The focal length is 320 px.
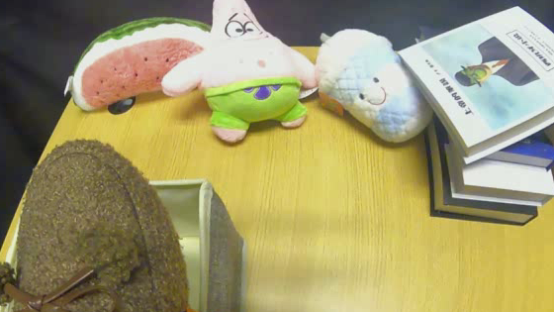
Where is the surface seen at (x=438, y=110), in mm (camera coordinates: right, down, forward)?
(182, -59, 323)

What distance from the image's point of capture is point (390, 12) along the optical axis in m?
0.56

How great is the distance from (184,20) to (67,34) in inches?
13.42

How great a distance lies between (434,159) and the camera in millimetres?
403

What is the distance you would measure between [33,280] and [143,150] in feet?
1.32

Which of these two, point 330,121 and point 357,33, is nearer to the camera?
point 357,33

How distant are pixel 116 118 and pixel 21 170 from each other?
1.773 ft

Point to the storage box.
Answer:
(224, 244)

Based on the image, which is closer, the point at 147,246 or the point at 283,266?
the point at 147,246

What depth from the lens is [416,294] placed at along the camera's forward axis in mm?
322

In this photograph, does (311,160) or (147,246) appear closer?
(147,246)

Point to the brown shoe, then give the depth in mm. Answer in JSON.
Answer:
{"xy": [95, 263], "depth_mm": 99}

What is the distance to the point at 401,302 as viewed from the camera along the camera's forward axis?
318 mm

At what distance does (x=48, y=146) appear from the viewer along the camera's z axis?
0.50 m

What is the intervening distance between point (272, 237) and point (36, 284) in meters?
0.30

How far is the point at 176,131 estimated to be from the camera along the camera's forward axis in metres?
0.49

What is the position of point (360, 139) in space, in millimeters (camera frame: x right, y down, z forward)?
(123, -29, 462)

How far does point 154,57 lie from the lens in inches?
17.87

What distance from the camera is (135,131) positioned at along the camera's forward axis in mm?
499
